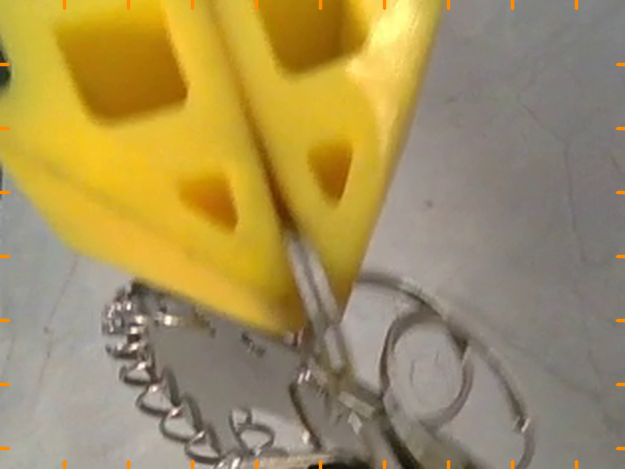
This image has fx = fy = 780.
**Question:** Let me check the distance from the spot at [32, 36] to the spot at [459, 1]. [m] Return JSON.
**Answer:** {"answer_m": 0.337}

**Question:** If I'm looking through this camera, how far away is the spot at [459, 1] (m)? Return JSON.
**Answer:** {"answer_m": 0.384}

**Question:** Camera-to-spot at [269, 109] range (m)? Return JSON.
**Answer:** {"answer_m": 0.078}

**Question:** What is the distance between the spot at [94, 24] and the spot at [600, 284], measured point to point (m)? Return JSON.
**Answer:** {"answer_m": 0.220}

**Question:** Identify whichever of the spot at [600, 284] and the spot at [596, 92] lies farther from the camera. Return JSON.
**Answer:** {"answer": "spot at [596, 92]"}

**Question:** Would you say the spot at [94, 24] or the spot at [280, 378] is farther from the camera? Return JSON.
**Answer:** {"answer": "spot at [280, 378]"}

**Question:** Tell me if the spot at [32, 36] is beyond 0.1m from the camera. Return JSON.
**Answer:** {"answer": false}

